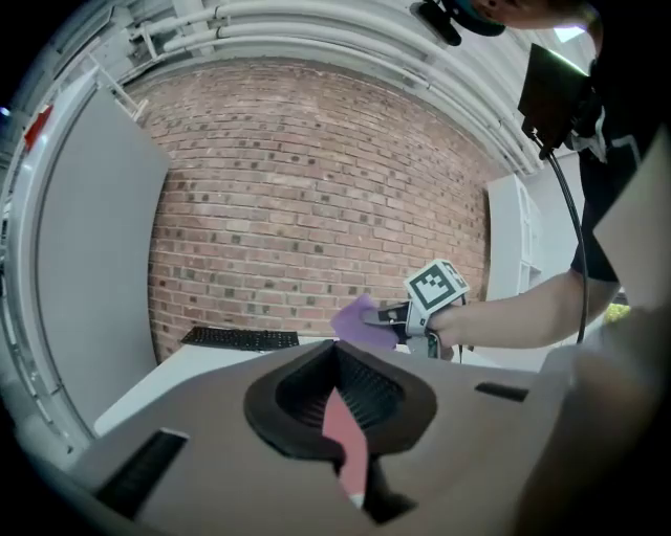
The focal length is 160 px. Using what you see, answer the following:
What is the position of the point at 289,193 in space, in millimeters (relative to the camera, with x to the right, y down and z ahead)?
(-190, -319, 655)

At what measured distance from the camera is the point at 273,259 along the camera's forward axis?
0.651 meters

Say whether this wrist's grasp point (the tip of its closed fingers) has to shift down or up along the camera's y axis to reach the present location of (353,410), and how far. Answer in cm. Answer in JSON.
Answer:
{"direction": "down", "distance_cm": 4.1}

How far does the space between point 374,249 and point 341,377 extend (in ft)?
2.326

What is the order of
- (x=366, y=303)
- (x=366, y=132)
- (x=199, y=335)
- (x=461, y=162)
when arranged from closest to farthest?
(x=366, y=303), (x=199, y=335), (x=366, y=132), (x=461, y=162)

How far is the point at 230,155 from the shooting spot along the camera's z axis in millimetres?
580

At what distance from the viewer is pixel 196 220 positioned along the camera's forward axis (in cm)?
56.2

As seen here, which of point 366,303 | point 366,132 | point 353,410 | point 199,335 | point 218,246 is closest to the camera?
point 353,410

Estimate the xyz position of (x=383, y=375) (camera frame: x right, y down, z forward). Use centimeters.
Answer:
(2.3, 5.1, 6.2)

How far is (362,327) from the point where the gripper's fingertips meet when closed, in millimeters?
217

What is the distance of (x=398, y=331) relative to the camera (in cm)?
26.0

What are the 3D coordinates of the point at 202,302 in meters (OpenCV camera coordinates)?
(-0.578, 0.167, 0.579)

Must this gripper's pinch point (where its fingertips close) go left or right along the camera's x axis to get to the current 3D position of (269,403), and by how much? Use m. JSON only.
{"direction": "left", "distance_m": 0.030}

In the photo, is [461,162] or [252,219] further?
[461,162]

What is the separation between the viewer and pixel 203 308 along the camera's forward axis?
1.907ft

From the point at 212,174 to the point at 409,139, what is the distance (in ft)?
3.732

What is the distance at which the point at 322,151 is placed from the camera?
26.73 inches

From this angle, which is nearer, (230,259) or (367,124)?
(230,259)

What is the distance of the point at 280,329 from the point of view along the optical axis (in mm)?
665

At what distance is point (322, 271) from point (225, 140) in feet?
2.658

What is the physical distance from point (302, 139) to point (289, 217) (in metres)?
0.412

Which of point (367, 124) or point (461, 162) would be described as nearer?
point (367, 124)

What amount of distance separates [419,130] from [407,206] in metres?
0.651

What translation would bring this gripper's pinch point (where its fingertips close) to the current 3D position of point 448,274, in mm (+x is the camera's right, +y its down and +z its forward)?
(156, -39, 85)

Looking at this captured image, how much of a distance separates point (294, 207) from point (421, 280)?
603 mm

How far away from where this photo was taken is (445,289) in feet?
0.633

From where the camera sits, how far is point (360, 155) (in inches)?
28.51
